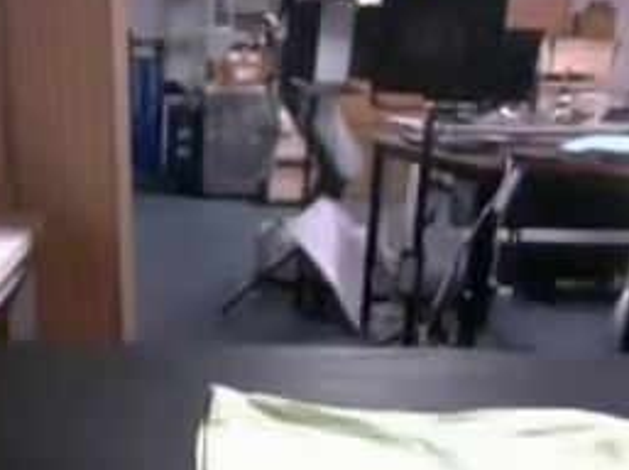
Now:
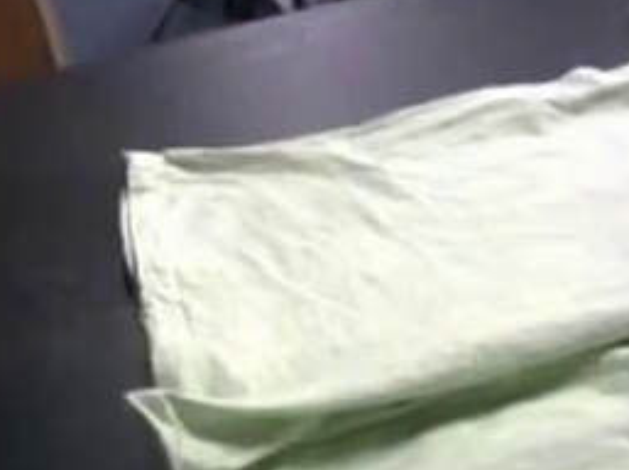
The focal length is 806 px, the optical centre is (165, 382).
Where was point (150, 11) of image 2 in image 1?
[224, 288]
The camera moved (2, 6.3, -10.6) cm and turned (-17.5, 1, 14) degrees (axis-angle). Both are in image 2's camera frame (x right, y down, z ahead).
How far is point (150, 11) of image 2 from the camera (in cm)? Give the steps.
Same point in image 1: (224, 288)
Lens distortion: small
Corrected for the turn = (224, 288) rotated by (17.5, -1, -14) degrees = (156, 12)
Parallax in x = 156 - 150 = 6 px, too small to triangulate
Depth ≈ 364.6 cm
